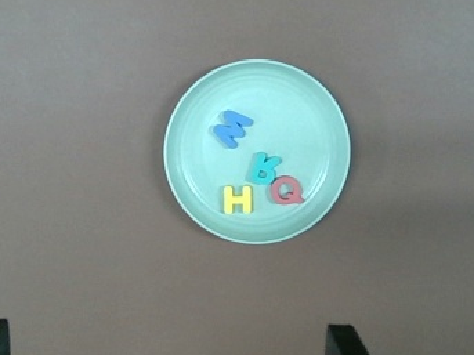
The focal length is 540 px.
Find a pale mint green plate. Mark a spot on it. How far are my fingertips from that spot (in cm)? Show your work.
Where the fingertips would meet: pixel (169, 350), depth ≈ 16.4 cm
Pale mint green plate: pixel (299, 127), depth ≈ 59.4 cm
Forward = object depth - fingertip depth = 59.4 - 16.4 = 43.0 cm
Right of the fingertips ≈ 11.6 cm
Down from the fingertips ≈ -8.5 cm
Straight-line distance = √(forward² + right² + down²) = √(43.0² + 11.6² + (-8.5)²) = 45.3 cm
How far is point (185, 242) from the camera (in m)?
0.61
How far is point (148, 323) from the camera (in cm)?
62.5
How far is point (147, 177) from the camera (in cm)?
60.6
